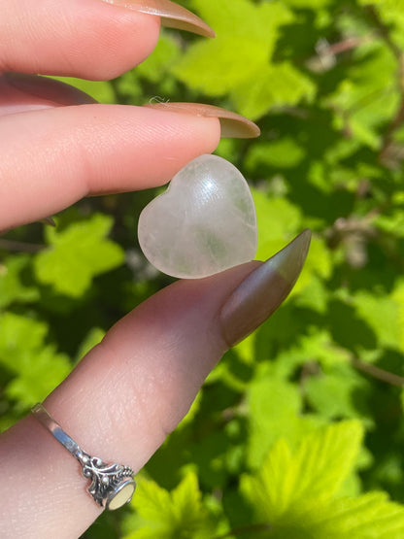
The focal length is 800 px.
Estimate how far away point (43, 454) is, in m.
0.117
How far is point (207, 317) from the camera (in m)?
0.124
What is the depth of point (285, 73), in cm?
15.7
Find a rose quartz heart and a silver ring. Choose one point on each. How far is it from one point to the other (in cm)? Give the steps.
Rose quartz heart: at (200, 220), depth ≈ 12.9 cm
Silver ring: at (92, 467), depth ≈ 11.8 cm
Offset across the image ≈ 4.0 cm
Depth offset = 12.9 - 11.8 = 1.1 cm
Distance = √(offset across the image² + depth offset²) = √(4.0² + 1.1²) = 4.1 cm
